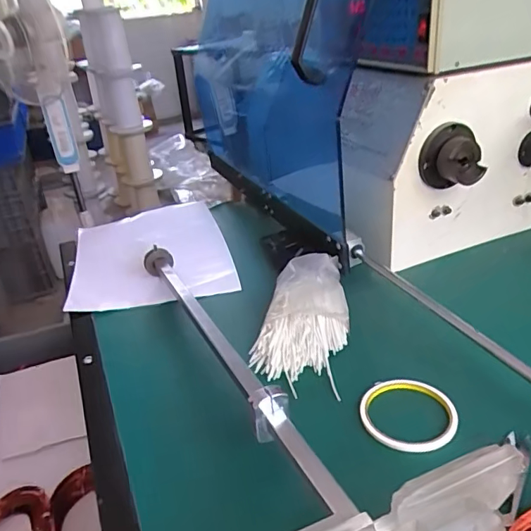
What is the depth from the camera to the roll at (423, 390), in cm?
47.9
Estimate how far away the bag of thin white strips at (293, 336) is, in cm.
61.7
